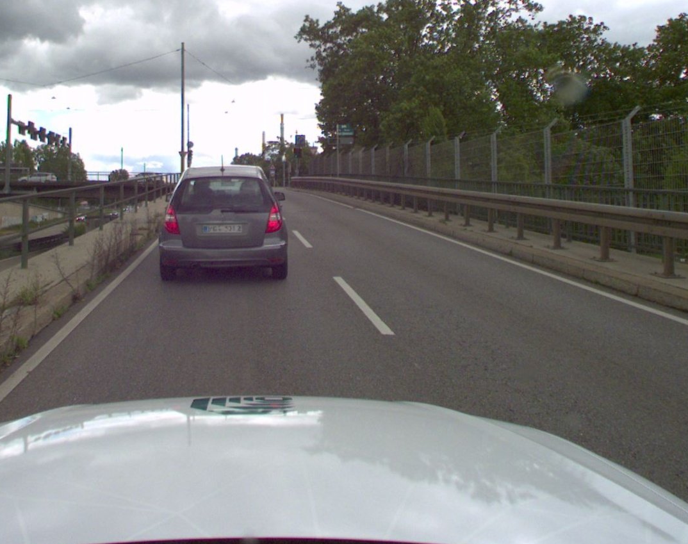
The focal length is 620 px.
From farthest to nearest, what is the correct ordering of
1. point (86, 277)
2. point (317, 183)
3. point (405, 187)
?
1. point (317, 183)
2. point (405, 187)
3. point (86, 277)

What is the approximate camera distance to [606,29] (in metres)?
59.2

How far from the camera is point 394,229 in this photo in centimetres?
1511

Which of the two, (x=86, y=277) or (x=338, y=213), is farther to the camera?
(x=338, y=213)

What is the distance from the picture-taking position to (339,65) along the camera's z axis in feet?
133

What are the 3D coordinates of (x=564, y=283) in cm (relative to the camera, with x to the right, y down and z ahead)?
(273, 8, 874)

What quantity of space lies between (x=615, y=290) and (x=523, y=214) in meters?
4.30

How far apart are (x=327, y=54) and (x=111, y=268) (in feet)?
130

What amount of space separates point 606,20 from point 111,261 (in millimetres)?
61733

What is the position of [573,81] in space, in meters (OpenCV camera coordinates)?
(20.11, -16.94, 58.04)

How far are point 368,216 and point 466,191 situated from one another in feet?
15.7

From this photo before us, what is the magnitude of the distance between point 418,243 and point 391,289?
456 cm

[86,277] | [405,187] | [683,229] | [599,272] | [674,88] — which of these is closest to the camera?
[86,277]

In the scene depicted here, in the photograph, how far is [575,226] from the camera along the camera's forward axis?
39.3ft

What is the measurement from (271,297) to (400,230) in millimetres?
7678

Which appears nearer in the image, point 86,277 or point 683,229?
point 86,277

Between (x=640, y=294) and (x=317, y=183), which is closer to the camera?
(x=640, y=294)

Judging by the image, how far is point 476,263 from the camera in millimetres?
10257

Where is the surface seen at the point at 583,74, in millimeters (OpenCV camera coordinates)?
(20080, -16790, 55435)

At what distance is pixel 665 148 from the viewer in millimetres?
9732

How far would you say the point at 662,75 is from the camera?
64.6m

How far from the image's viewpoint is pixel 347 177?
32069 mm

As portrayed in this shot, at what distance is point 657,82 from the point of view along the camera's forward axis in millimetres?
58819
